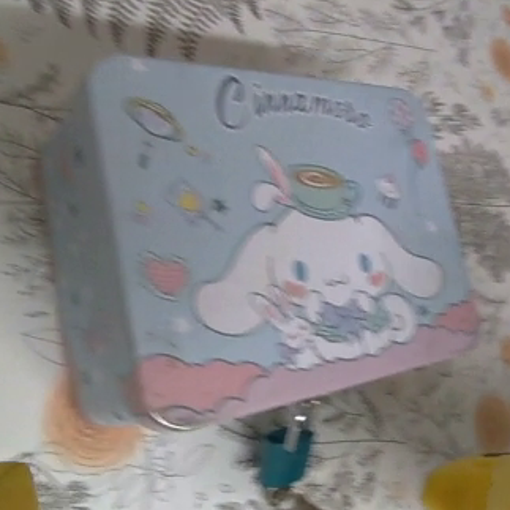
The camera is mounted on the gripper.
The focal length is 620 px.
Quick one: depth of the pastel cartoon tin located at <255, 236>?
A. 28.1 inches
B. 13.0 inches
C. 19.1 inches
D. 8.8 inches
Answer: D
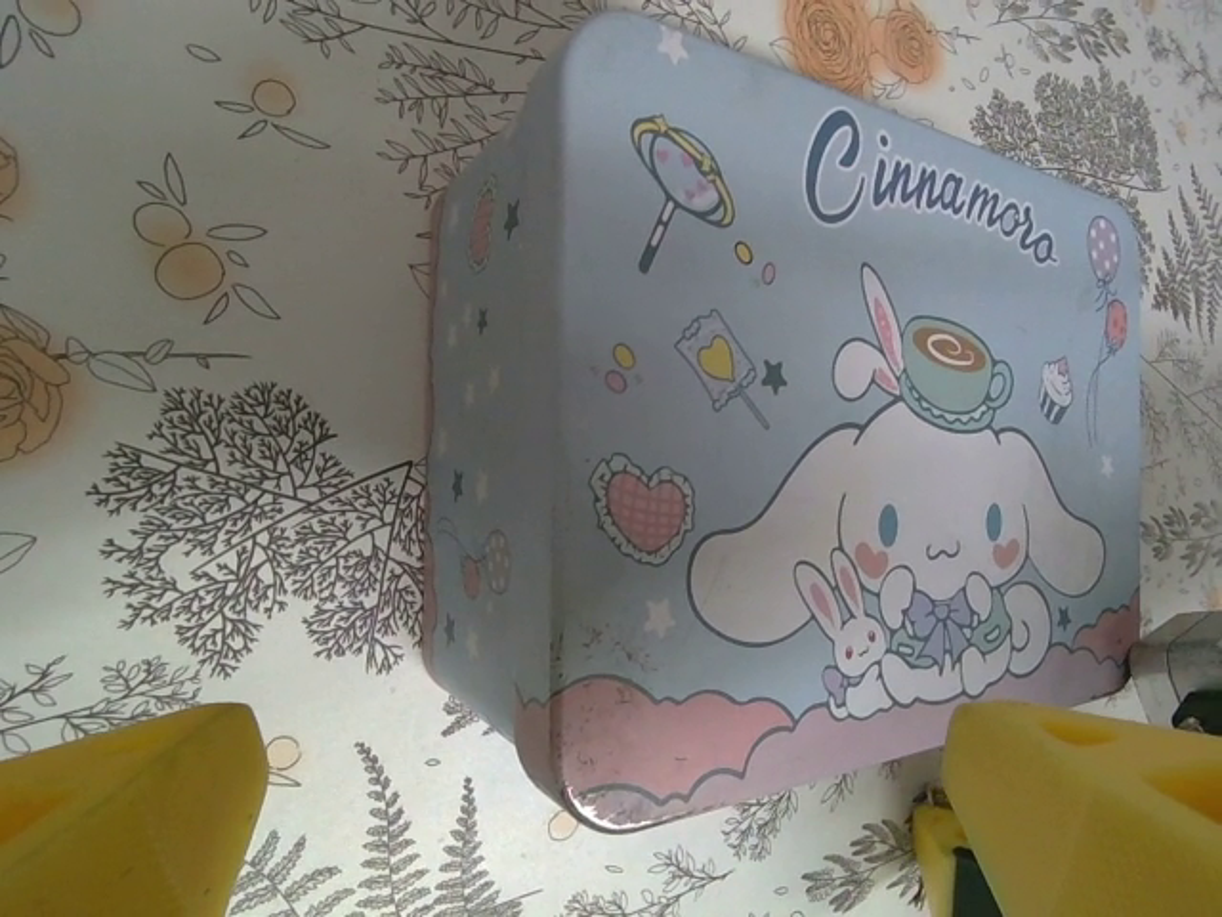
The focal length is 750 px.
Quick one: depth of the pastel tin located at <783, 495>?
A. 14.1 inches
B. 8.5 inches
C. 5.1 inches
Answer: C
